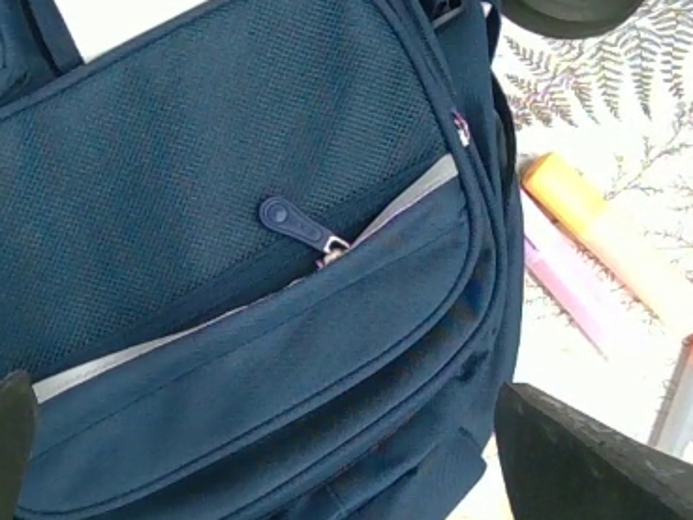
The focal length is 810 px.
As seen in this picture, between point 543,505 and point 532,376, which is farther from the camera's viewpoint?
point 532,376

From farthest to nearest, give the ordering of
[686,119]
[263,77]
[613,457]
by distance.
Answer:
[686,119] → [263,77] → [613,457]

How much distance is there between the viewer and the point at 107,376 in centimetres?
29.7

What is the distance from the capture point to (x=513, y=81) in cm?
44.5

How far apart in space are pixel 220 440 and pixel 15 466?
0.175 meters

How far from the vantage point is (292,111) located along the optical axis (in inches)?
13.02

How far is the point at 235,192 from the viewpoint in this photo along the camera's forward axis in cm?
32.4

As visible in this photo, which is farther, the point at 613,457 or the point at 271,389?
the point at 271,389

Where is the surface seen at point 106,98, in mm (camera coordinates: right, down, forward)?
(-96, -64, 315)

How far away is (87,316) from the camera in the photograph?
1.000ft

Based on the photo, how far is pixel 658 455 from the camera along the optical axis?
108mm

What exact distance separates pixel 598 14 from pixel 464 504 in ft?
0.873

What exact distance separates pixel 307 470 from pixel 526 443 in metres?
0.200

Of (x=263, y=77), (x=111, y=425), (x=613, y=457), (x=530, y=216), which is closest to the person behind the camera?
(x=613, y=457)

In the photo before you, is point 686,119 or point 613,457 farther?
point 686,119

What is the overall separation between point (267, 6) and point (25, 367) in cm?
17.3

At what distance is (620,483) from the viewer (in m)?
0.098

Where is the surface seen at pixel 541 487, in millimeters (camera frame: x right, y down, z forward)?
(30, 35, 125)

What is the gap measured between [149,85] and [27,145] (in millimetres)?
53

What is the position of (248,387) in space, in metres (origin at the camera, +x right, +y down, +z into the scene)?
(-0.038, 0.050, 0.309)

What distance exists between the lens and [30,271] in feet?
0.992

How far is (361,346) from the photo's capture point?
320 mm

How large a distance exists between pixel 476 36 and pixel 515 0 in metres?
0.061
